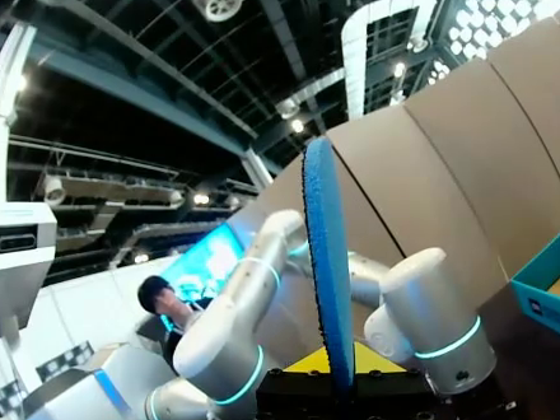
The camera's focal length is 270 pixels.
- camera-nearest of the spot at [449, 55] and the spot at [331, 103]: The spot at [449, 55].
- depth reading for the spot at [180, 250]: 6.4 m.
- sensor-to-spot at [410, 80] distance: 5.7 m.
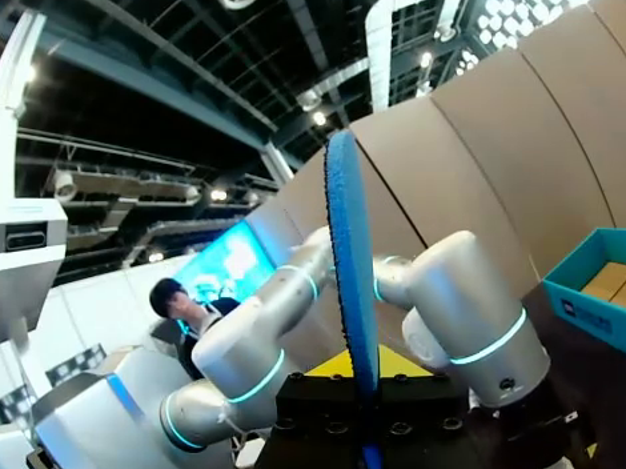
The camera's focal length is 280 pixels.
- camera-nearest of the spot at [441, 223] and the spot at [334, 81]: The spot at [441, 223].
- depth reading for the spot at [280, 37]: 4.1 m.
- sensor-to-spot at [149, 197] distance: 5.2 m.
